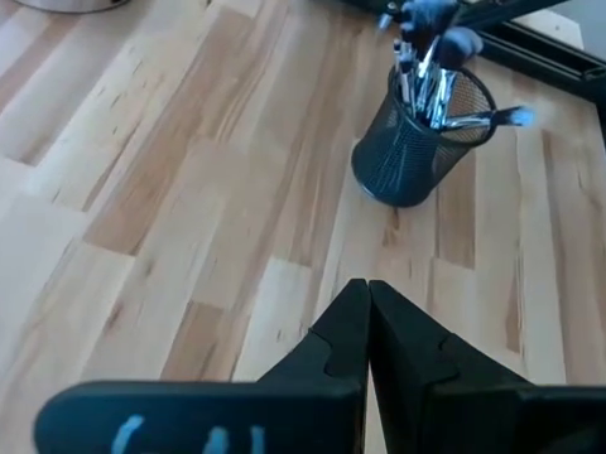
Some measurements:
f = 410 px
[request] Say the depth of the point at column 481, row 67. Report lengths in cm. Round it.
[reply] I'd say 49 cm.
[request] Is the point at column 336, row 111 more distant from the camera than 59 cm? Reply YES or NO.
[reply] NO
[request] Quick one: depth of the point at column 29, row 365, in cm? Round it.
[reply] Estimated at 25 cm.
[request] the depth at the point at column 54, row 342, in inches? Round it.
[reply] About 10 in from the camera.
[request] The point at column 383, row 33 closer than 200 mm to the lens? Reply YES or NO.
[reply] NO
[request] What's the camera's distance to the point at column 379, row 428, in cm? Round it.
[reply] That's 28 cm.
